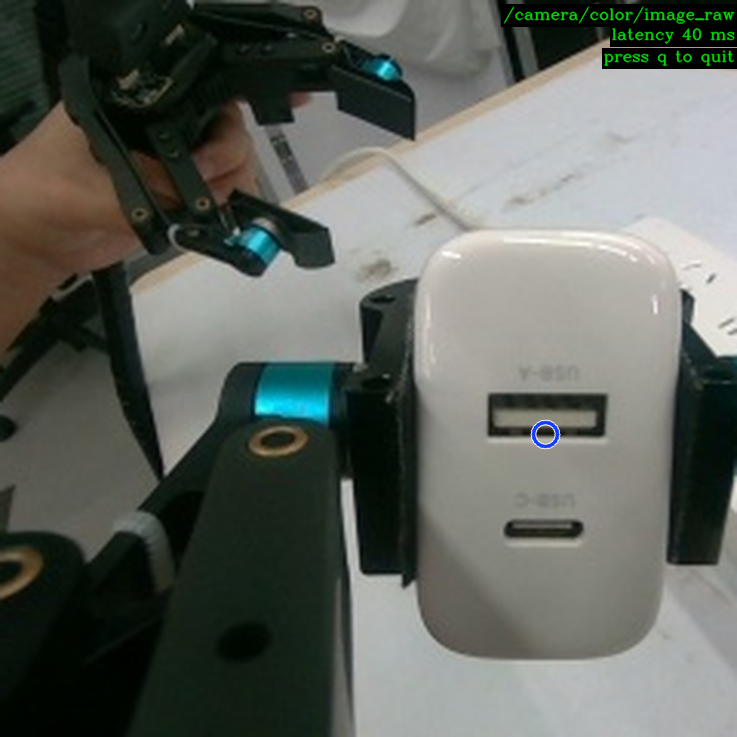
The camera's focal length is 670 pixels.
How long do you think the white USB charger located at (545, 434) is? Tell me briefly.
I'd put the white USB charger located at (545, 434) at 2.3 in.
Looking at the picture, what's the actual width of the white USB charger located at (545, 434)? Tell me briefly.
The white USB charger located at (545, 434): about 1.4 in.
